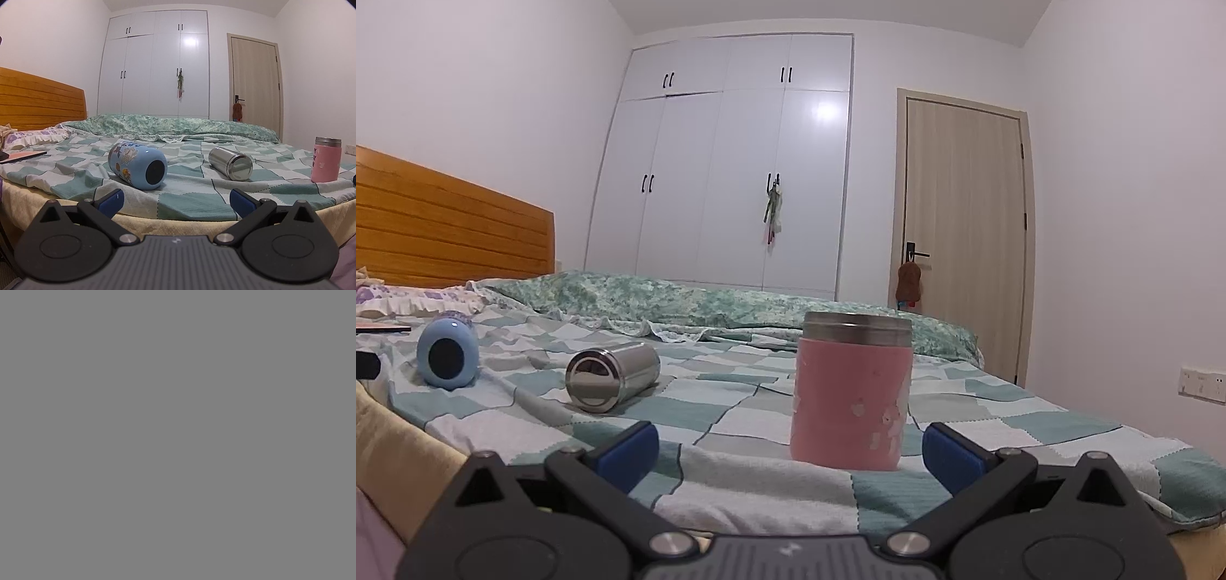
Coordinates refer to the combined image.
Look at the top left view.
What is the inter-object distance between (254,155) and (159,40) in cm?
238.3

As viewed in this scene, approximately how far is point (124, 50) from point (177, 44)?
85.9 cm

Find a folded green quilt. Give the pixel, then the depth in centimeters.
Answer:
(173,126), 123.8 centimeters

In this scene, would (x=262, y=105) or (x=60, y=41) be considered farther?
(x=262, y=105)

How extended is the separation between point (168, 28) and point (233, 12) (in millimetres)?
1207

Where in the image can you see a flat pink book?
(22,156)

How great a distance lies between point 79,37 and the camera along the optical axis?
156.8 cm

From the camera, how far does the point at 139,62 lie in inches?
89.81

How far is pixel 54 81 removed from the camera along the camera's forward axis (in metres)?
1.307

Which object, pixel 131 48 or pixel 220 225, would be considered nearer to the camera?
pixel 220 225

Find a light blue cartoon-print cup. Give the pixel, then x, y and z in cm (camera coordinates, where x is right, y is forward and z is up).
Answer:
[138,165], at (-6.9, 28.0, -2.8)

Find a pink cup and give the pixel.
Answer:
[326,159]

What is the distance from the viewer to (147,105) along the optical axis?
2.366 metres

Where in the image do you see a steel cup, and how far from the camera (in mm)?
(231, 163), 350 mm

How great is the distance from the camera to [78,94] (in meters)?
1.769

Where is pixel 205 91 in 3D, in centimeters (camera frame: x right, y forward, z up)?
(38.4, 229.4, 83.4)

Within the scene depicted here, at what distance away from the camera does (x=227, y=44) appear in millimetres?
2173

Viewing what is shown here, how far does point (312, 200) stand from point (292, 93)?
8.169ft

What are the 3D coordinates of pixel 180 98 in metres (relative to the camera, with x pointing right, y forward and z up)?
(0.023, 2.326, 0.730)

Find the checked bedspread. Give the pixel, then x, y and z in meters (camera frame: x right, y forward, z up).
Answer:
[189,200], at (0.016, 0.240, -0.077)

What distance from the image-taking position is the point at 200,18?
6.966ft

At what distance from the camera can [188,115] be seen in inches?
92.60

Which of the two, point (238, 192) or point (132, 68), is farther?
point (132, 68)
